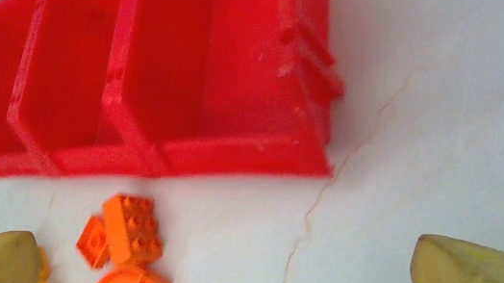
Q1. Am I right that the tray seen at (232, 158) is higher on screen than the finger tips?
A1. Yes

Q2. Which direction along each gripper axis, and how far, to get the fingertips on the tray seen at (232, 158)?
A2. Right: 0.4 cm, down: 4.6 cm, forward: 11.4 cm

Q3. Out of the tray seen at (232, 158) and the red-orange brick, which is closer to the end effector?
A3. The tray

